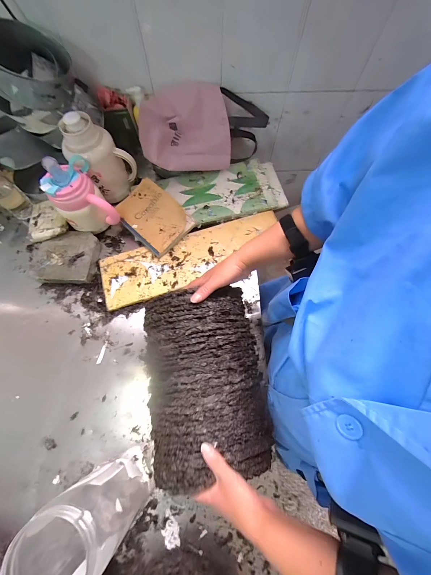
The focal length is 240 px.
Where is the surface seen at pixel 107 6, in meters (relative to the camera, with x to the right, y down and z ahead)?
(-0.229, -0.599, 0.516)

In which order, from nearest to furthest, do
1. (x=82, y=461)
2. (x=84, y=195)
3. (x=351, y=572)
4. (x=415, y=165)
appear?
1. (x=415, y=165)
2. (x=351, y=572)
3. (x=82, y=461)
4. (x=84, y=195)

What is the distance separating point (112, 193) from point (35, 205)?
0.766 feet

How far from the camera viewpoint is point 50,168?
53.1 centimetres

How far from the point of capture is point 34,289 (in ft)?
2.084

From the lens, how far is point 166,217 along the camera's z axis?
66.1cm

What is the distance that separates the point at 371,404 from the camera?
0.184 meters

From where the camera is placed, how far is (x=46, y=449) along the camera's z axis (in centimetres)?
52.2

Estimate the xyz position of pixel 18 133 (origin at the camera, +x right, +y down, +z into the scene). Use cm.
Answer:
(-52.1, -40.6, 64.1)

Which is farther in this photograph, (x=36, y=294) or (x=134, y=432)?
(x=36, y=294)

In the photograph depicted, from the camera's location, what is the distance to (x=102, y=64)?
62.9cm

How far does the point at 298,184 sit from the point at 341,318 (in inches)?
38.23

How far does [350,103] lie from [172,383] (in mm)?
950

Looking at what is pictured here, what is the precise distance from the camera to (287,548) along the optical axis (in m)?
0.264

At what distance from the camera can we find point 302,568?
10.00 inches

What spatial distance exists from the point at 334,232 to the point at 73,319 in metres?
0.614

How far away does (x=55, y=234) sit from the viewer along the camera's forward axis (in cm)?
64.4

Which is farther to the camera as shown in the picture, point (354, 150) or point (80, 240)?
point (80, 240)

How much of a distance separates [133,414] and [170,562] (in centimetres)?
25.2

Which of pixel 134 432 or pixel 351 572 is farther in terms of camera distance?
pixel 134 432

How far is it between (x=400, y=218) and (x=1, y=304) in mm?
825

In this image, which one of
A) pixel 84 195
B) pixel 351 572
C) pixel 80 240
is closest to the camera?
pixel 351 572

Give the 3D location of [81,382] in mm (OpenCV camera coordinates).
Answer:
(-312, 221, 564)
